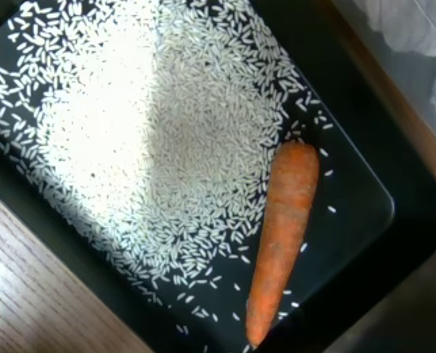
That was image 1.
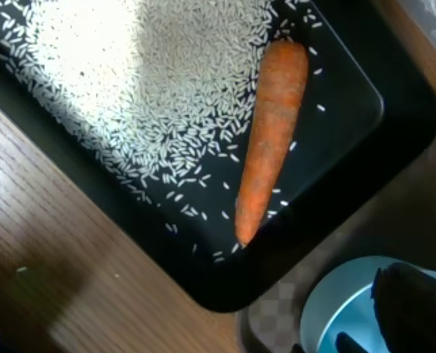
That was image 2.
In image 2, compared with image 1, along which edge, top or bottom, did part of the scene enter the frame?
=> bottom
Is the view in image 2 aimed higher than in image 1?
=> no
